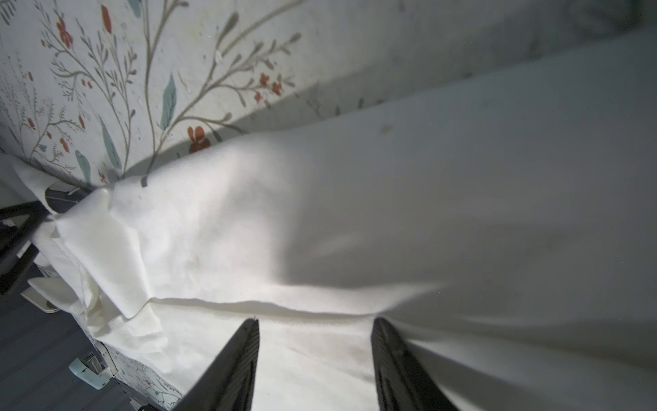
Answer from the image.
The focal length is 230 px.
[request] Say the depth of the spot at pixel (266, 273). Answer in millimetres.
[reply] about 114 mm
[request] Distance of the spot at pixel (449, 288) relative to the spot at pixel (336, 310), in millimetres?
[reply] about 48 mm
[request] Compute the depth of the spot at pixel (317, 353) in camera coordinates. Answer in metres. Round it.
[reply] about 0.12 m
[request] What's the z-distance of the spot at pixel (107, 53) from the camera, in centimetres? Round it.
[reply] about 12 cm
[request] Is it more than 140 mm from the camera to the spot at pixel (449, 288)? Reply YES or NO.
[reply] NO
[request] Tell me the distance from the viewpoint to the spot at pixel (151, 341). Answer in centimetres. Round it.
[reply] about 24 cm
